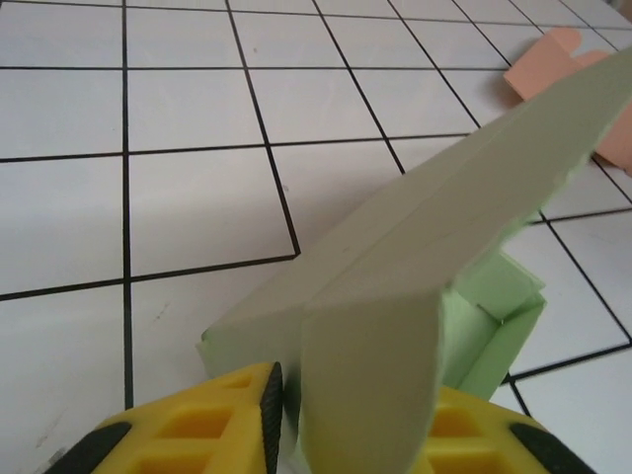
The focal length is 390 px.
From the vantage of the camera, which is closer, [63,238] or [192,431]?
[192,431]

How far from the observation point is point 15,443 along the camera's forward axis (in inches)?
6.51

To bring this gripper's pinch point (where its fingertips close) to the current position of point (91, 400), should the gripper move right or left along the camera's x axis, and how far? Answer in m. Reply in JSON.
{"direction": "left", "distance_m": 0.105}

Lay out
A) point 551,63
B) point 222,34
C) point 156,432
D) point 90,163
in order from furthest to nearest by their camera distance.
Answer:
point 551,63
point 222,34
point 90,163
point 156,432

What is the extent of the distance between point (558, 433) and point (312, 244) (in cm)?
17.2

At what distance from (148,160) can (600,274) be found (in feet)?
1.087

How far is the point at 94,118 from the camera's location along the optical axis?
0.922 feet

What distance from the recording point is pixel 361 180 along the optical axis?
0.958 ft

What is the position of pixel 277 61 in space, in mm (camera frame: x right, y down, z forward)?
(-34, -165, 362)

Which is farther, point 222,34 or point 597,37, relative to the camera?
point 597,37

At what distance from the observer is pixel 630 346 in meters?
0.248

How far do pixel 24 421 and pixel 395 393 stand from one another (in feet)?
0.626

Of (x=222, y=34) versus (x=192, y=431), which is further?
(x=222, y=34)

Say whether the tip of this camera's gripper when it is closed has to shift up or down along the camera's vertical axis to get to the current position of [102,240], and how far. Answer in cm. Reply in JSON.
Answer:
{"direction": "up", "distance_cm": 3.3}

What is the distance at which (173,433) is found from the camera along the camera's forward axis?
0.065m

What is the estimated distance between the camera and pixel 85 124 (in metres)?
0.276

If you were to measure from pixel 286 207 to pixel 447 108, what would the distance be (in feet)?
0.667

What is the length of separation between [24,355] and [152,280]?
0.067 m

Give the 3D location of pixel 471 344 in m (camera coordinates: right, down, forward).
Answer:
(0.094, 0.063, 0.232)

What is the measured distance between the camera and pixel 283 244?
0.247 metres

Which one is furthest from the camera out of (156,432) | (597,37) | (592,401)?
(597,37)

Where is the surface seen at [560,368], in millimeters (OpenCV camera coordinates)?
(147, 77, 230)

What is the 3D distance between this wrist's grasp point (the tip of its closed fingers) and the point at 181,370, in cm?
12.5

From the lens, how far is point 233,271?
9.08 inches

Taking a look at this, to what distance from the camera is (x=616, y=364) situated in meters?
0.238

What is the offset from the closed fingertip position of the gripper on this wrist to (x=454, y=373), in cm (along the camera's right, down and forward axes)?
(7.9, 4.3, 12.8)

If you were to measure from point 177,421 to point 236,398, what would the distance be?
0.035 ft
